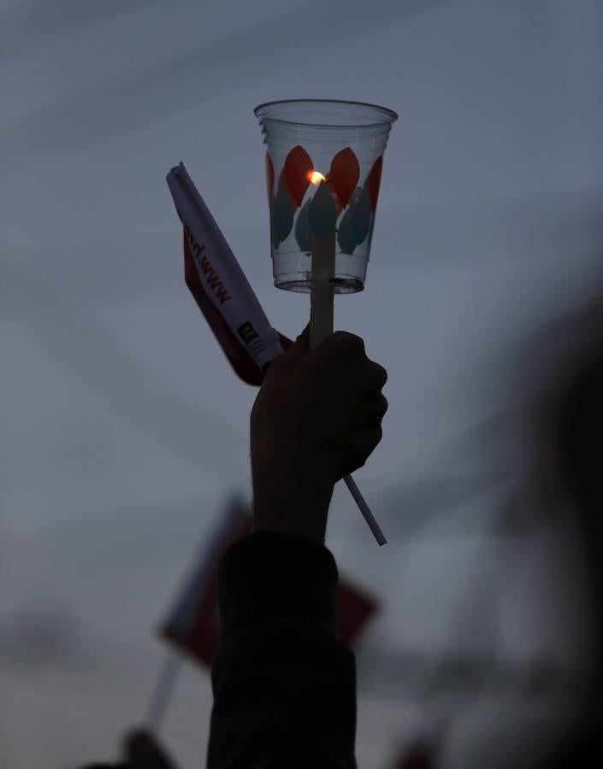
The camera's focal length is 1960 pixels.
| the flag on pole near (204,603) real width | 0.22 meters |
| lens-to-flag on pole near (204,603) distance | 2.14 meters |
